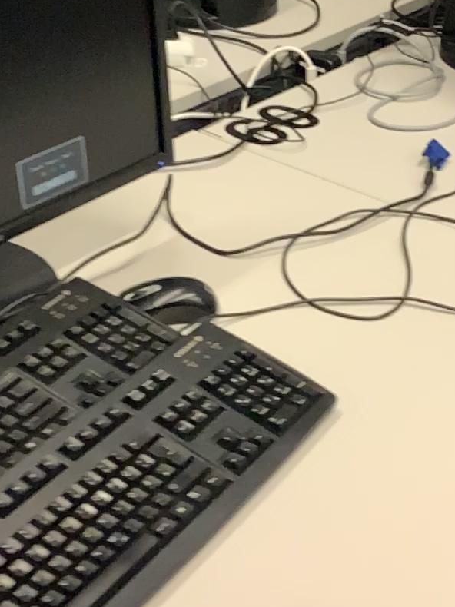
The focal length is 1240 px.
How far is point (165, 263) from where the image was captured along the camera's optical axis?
142 centimetres

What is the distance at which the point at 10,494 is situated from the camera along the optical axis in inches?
40.7

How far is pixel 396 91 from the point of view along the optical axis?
1.89 m

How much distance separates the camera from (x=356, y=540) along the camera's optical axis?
3.43 ft

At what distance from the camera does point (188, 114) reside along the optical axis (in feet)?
5.98

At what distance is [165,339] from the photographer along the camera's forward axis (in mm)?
1223

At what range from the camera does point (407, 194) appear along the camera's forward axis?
157cm

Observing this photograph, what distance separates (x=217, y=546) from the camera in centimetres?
104

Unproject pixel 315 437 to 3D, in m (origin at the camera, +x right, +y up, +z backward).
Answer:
(0.08, -0.12, -1.16)

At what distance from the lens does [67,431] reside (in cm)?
111
